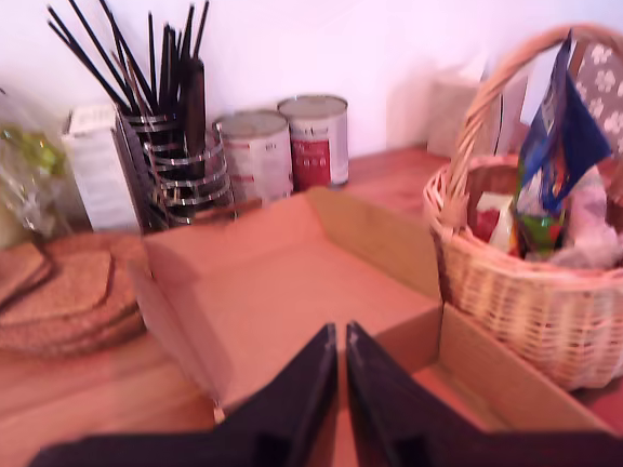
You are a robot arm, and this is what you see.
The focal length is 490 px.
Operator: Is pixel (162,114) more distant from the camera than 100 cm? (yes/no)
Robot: No.
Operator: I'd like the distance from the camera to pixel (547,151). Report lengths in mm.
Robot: Looks like 367 mm.
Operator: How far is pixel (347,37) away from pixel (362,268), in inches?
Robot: It comes to 15.4 in.
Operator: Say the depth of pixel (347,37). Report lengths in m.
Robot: Somewhere near 0.709 m.
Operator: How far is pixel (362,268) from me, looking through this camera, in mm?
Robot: It's roughly 482 mm from the lens.
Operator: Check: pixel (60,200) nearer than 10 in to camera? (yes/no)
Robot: No.
